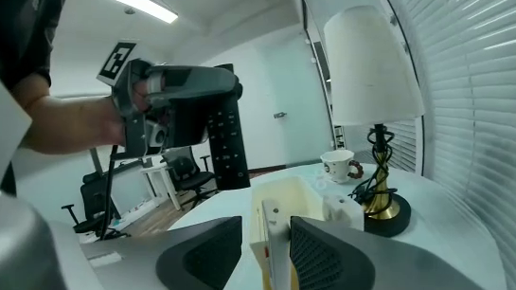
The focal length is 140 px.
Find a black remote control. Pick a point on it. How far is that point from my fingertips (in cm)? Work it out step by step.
Where the fingertips would meet: pixel (259, 216), depth ≈ 10.7 cm
Black remote control: pixel (225, 137), depth ≈ 16.0 cm
Ahead = object depth − fingertip depth = 16.0 − 10.7 = 5.3 cm
Right of the fingertips ≈ -4.2 cm
Down from the fingertips ≈ -6.6 cm
Total distance = √(ahead² + right² + down²) = √(5.3² + (-4.2)² + (-6.6)²) = 9.4 cm
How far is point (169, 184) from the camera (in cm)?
189.8
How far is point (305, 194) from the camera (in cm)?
30.1
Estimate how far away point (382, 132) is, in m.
0.211
